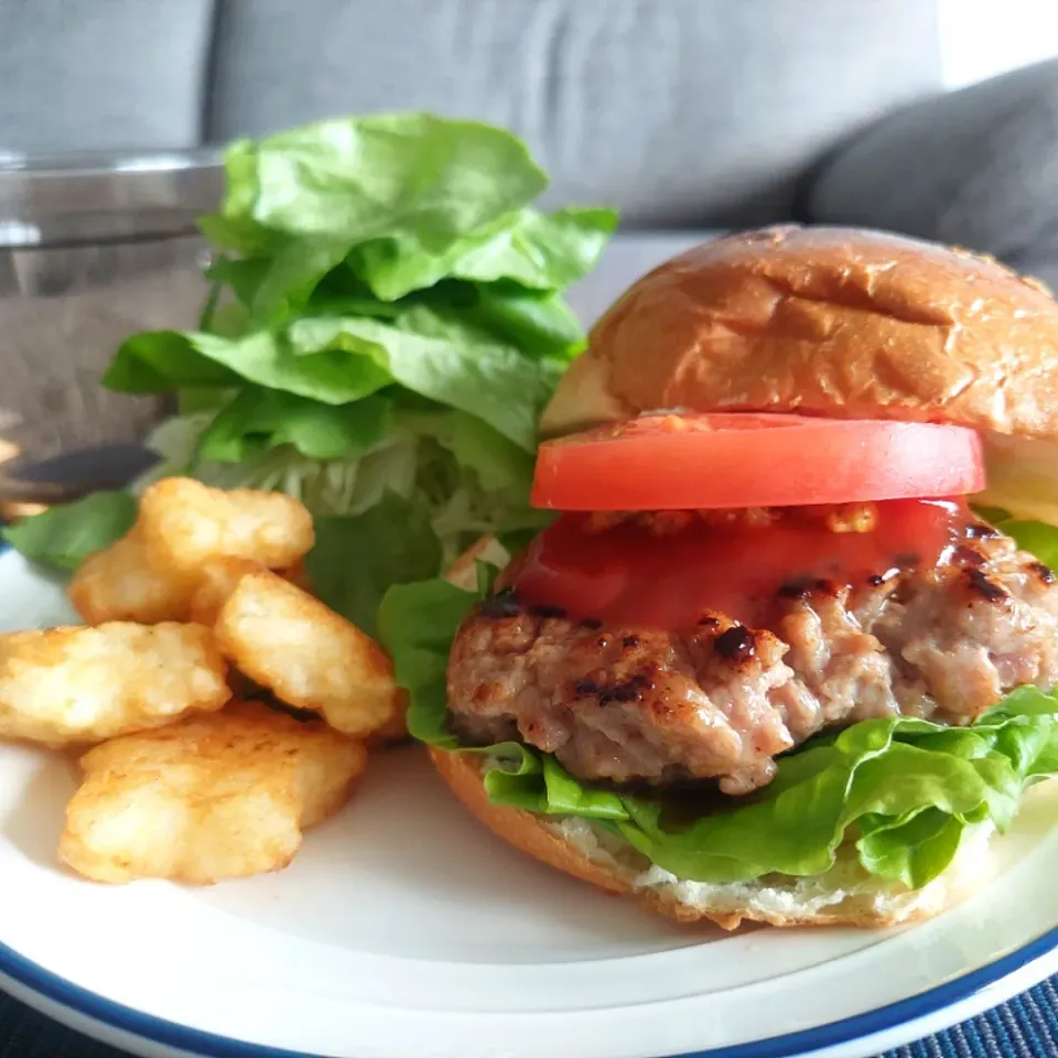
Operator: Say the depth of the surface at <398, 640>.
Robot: 30.4 cm
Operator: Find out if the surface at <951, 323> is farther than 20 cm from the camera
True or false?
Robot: true
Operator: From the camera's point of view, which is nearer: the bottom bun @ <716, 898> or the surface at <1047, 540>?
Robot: the bottom bun @ <716, 898>
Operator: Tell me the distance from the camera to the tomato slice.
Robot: 26.0 cm
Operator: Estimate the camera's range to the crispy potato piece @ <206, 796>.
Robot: 26.8 cm
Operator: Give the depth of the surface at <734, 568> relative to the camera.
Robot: 26.8 cm
